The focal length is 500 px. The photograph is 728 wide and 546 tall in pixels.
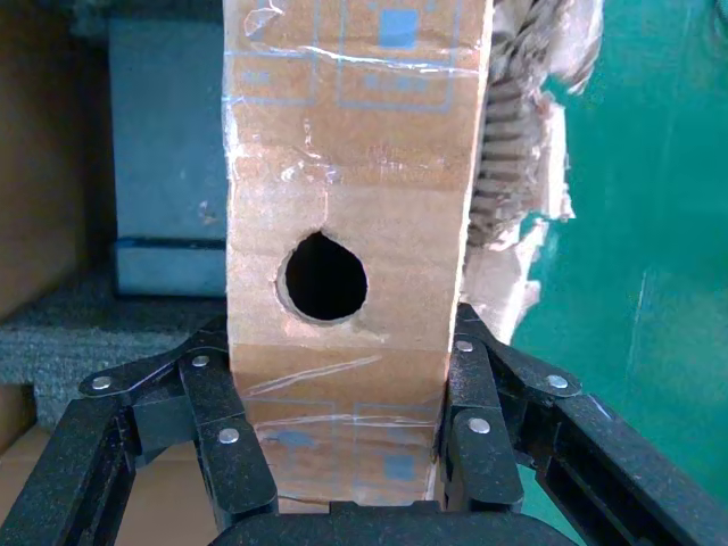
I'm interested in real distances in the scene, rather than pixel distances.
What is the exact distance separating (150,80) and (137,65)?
0.047 feet

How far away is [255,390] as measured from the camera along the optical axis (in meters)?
0.110

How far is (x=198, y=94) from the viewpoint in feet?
1.202

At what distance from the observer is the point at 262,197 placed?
0.097 m

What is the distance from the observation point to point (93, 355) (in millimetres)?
311

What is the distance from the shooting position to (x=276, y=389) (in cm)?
11.0

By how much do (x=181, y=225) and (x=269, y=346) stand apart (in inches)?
12.05

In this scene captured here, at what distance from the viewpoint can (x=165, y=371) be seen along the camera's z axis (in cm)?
11.0

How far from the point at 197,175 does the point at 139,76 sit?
0.083m

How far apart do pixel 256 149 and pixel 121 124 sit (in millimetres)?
331

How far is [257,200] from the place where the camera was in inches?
3.82

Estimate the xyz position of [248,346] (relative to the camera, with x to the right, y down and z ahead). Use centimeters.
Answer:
(-2.5, 1.6, 10.7)

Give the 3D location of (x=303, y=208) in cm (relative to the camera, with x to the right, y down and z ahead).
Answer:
(-1.2, -1.3, 9.7)

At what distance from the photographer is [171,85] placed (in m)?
0.363

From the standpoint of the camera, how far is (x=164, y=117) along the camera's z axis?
1.204ft

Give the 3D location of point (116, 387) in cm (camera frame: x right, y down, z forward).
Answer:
(-5.2, 2.4, 10.0)
